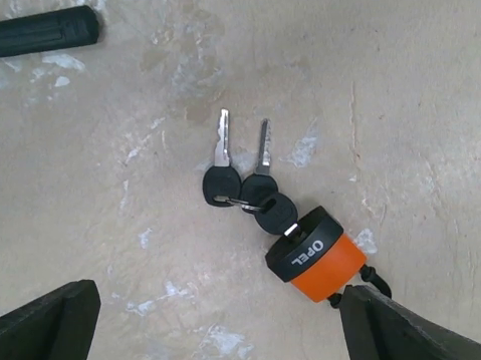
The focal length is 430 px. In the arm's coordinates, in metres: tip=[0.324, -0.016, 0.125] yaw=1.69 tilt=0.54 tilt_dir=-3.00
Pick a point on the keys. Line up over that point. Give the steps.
Keys: pixel (221, 183)
Spot straight below the gripper: (230, 206)
Offset right in the image ≈ -0.004 m
Offset up in the image ≈ 0.014 m
Image right, in the arm's axes = (cos(yaw), sin(yaw)) = (cos(1.69), sin(1.69)) = (-0.119, 0.993)
Image up, in the arm's axes = (-sin(yaw), cos(yaw)) = (-0.993, -0.119)
Move = offset right × image right + offset up × image up = -0.004 × (-0.119, 0.993) + 0.014 × (-0.993, -0.119) = (-0.013, -0.006) m
Target = tip + move = (0.324, -0.016) + (-0.013, -0.006) = (0.311, -0.022) m
Distance to move = √((-0.013)² + (-0.006)²) = 0.014 m
Lined up before the move (within 0.02 m)? 0.014 < 0.02, so yes
